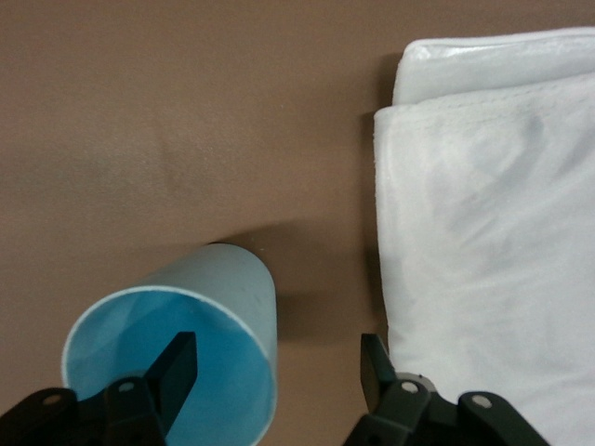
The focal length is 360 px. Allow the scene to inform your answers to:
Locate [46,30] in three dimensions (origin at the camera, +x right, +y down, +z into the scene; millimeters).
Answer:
(-127, -98, 178)

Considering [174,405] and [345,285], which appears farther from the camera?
[345,285]

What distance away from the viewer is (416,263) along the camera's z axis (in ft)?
0.61

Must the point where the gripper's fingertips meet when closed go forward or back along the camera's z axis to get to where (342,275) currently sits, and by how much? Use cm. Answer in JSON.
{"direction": "forward", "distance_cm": 3.6}

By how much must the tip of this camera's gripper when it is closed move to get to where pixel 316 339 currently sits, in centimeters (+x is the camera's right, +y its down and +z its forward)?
(2.0, 0.4, 4.7)

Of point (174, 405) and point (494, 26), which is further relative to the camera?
point (494, 26)

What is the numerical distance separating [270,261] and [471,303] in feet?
0.36

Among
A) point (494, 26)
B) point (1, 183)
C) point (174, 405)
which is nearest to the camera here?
point (174, 405)

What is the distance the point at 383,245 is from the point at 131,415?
0.433ft

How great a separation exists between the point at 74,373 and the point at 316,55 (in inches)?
6.68

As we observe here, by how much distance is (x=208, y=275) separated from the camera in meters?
0.14

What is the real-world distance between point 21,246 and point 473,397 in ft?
0.79

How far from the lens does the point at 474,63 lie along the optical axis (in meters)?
0.17

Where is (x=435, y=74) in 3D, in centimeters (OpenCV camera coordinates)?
(6.2, -7.0, 16.6)

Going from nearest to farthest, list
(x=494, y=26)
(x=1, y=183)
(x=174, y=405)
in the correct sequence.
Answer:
(x=174, y=405) → (x=494, y=26) → (x=1, y=183)

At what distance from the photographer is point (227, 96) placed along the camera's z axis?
18.1 cm

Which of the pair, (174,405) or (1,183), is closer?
(174,405)

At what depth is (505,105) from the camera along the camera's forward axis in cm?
16.8

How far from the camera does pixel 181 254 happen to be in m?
0.20

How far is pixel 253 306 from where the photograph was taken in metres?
0.14

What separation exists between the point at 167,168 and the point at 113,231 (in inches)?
1.94

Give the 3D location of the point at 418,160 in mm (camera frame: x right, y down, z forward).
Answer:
(57, -32, 175)

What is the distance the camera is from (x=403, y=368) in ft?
0.66

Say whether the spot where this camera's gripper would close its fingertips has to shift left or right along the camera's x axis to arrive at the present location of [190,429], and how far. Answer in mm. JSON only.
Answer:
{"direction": "left", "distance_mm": 35}

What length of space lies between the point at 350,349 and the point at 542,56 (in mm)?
178

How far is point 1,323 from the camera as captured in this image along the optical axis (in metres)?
0.22

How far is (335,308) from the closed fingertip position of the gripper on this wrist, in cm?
5.4
